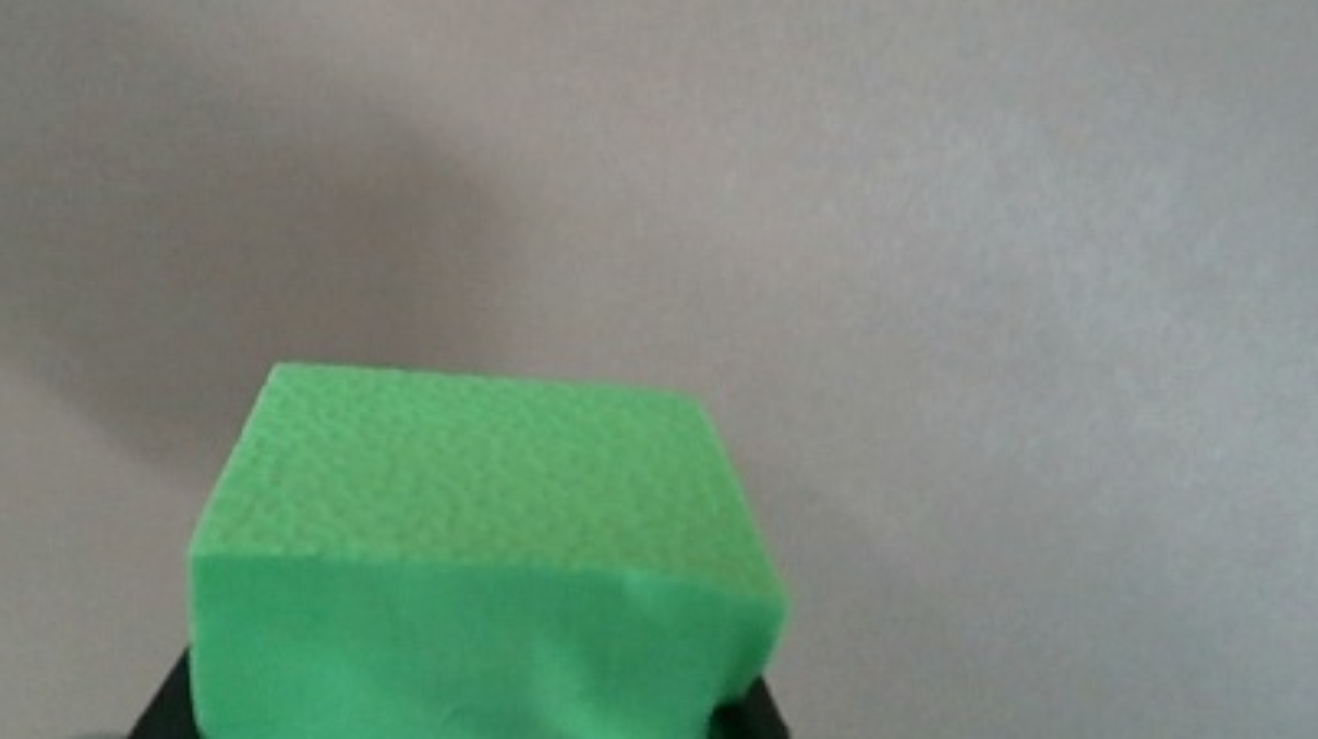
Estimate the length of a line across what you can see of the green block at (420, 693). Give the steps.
True size: about 5.2 cm
Opposite edges: (198, 688), (724, 700)
Size in the image = sqrt((724 - 198)^2 + (700 - 688)^2) = 526 px
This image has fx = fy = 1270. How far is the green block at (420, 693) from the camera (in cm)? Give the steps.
Distance from the camera = focal length * true size / size in the image = 1270 * 5.2 / 526 = 12.6 cm
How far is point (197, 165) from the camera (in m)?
0.241
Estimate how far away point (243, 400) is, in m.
0.251
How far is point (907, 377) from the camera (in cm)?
24.9
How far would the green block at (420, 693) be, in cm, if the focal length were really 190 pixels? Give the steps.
Distance from the camera = focal length * true size / size in the image = 190 * 5.2 / 526 = 1.9 cm
